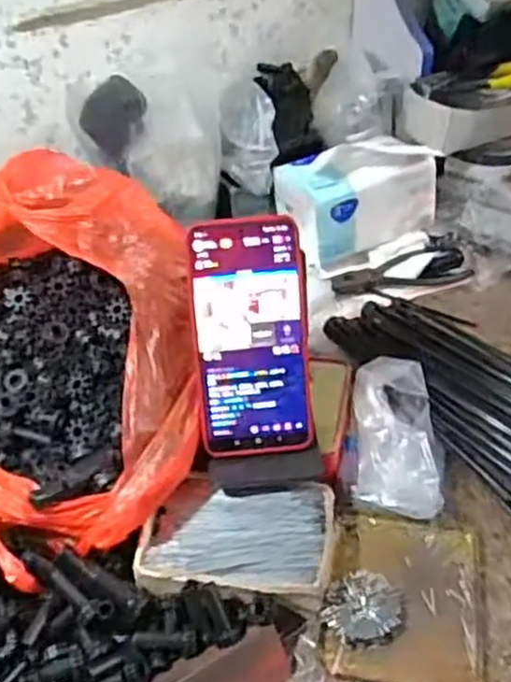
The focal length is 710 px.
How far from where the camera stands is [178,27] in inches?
28.60

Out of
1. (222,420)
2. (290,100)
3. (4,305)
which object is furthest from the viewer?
(290,100)

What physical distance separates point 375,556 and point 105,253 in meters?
0.289

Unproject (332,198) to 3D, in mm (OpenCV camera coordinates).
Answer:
(74, -138, 680)

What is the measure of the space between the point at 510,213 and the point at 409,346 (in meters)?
0.219

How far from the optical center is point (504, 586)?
486mm

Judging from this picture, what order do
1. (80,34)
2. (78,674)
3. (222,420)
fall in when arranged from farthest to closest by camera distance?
(80,34), (222,420), (78,674)

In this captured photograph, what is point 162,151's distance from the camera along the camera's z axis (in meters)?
0.668

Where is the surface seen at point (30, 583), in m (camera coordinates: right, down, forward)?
(-0.147, 0.158, 0.464)

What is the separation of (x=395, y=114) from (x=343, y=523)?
20.16 inches

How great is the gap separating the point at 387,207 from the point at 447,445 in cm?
25.8

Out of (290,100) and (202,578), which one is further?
(290,100)

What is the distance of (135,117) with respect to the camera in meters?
0.631

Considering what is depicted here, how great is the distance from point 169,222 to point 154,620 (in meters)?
0.277

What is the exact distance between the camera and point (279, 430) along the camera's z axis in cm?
50.0

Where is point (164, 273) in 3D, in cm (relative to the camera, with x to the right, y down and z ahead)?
(-6.5, -4.9, 50.5)

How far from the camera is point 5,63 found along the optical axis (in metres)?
0.673

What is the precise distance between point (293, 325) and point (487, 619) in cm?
23.4

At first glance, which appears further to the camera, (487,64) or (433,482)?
(487,64)

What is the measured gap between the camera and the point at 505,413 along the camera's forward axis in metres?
0.568

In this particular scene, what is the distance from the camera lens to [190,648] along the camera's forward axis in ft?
1.455

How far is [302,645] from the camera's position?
46.0cm

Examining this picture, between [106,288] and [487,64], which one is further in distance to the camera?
[487,64]
